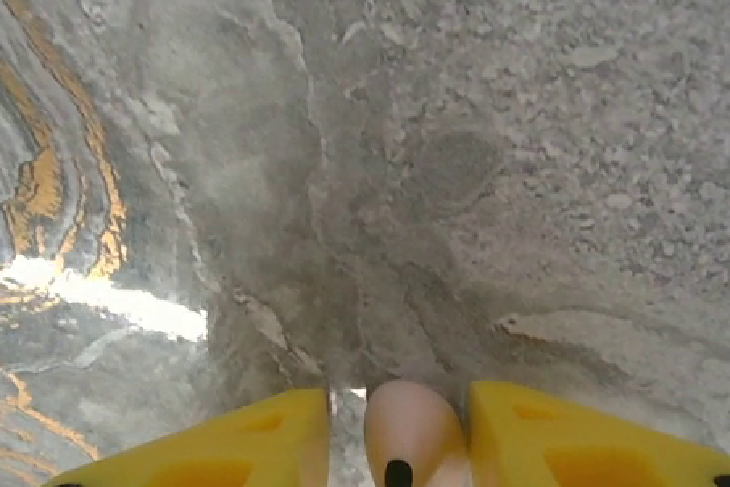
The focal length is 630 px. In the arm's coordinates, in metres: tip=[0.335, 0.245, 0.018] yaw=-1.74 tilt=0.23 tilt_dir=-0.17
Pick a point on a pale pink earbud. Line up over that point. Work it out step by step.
Pale pink earbud: at (414, 441)
Going straight down, the gripper lands at: (398, 412)
Error right in the image ≈ 0.002 m
Error up in the image ≈ 0.000 m
Image right, in the arm's axes = (cos(yaw), sin(yaw)) = (cos(-1.74), sin(-1.74)) = (-0.168, -0.986)
Image up, in the arm's axes = (-sin(yaw), cos(yaw)) = (0.986, -0.168)
Move = error right × image right + error up × image up = 0.002 × (-0.168, -0.986) + 0.000 × (0.986, -0.168) = (0.000, -0.002) m
New position = tip + move = (0.335, 0.245) + (0.000, -0.002) = (0.335, 0.243) m
Distance to move = √(0.000² + (-0.002)²) = 0.002 m
Lined up before moving (within 0.02 m)? 0.002 < 0.02, so yes
